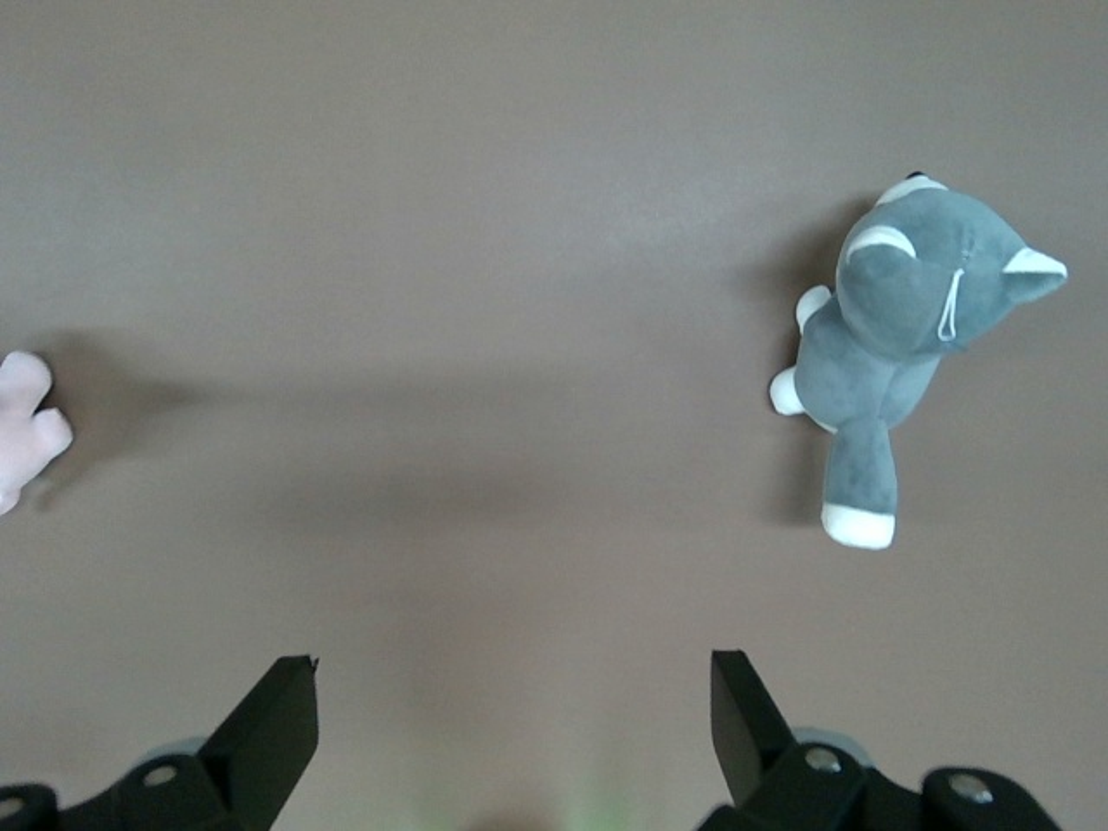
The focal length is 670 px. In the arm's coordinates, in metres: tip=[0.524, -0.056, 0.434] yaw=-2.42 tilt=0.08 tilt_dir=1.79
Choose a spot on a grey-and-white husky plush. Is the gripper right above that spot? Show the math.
Grey-and-white husky plush: at (932, 269)
Spot straight below the gripper: (558, 396)
Offset right in the image ~ 0.241 m
Offset up in the image ~ 0.103 m
Image right, in the arm's axes = (cos(yaw), sin(yaw)) = (cos(-2.42), sin(-2.42)) = (-0.751, -0.661)
Image up, in the arm's axes = (-sin(yaw), cos(yaw)) = (0.661, -0.751)
Move = offset right * image right + offset up * image up = 0.241 * (-0.751, -0.661) + 0.103 * (0.661, -0.751) = (-0.113, -0.237) m
New position = tip + move = (0.524, -0.056) + (-0.113, -0.237) = (0.411, -0.293) m
Length of the move = sqrt((-0.113)**2 + (-0.237)**2) = 0.263 m
Lined up (within 0.02 m)? 0.263 >= 0.02, so no
